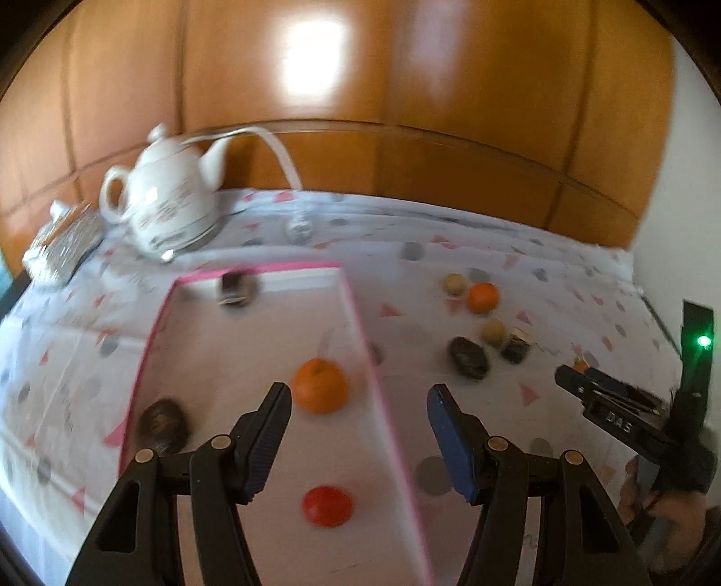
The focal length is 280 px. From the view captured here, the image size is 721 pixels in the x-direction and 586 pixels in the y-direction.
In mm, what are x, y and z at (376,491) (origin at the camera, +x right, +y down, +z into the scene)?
(12, 117, 155)

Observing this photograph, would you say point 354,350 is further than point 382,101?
No

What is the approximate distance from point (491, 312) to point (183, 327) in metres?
0.350

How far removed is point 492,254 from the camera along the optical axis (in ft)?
1.224

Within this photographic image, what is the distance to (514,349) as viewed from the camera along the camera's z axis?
245mm

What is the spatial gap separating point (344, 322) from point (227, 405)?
13.2 cm

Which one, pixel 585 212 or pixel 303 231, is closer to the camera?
pixel 303 231

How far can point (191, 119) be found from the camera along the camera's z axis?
0.342 metres

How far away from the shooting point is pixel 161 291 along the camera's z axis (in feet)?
0.905

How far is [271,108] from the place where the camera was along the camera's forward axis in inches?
13.95

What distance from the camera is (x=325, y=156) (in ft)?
1.390

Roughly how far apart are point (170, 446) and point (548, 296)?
48.8cm

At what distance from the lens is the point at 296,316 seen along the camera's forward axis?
0.266 m

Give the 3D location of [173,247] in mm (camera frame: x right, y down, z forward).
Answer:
(-271, -96, 331)

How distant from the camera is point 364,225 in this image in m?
0.426

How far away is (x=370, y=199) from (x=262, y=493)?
1.468ft

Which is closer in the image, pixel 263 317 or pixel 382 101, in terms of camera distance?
pixel 263 317

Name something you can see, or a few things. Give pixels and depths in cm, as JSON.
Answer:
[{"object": "pink-rimmed tray", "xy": [356, 329], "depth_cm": 23.0}]
